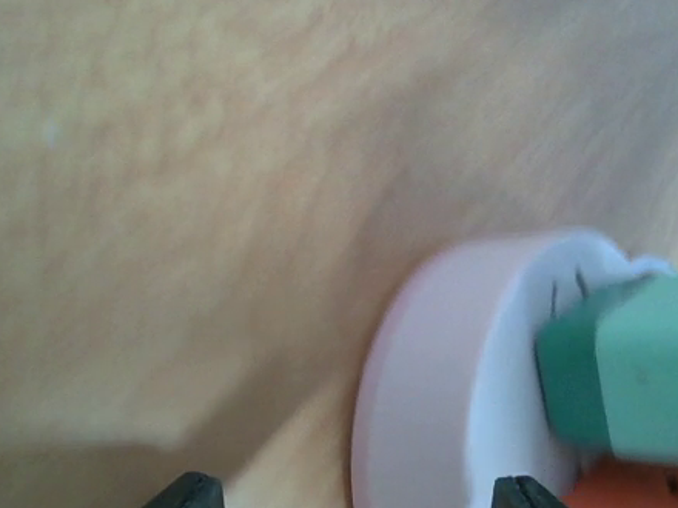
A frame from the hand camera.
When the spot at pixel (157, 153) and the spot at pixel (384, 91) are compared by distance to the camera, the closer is the spot at pixel (157, 153).
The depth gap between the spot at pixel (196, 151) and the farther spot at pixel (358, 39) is 0.029 meters.
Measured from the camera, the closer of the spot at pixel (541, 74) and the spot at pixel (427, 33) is the spot at pixel (427, 33).
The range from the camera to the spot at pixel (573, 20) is 0.206 meters.
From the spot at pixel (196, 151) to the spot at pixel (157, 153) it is 0.007 meters.
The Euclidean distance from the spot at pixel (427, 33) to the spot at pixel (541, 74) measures 0.056 meters.
